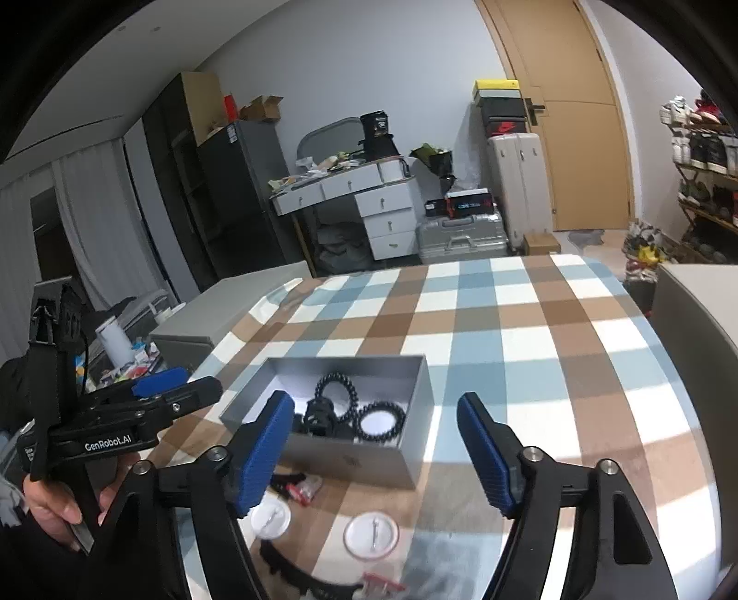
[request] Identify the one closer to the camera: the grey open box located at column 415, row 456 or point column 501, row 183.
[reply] the grey open box located at column 415, row 456
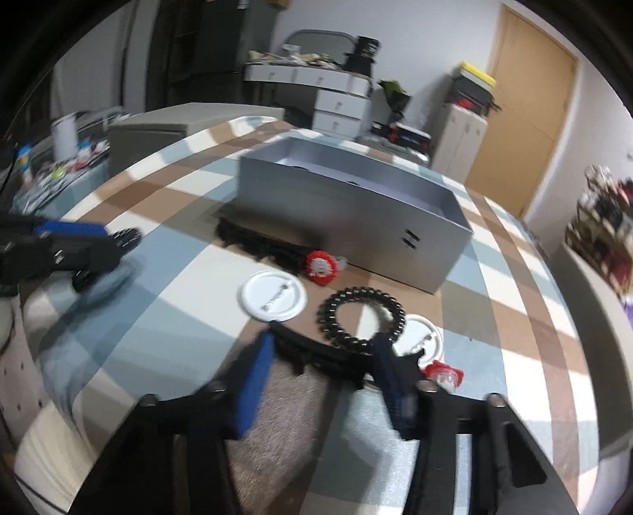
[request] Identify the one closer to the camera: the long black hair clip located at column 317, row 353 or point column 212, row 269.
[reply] the long black hair clip located at column 317, row 353
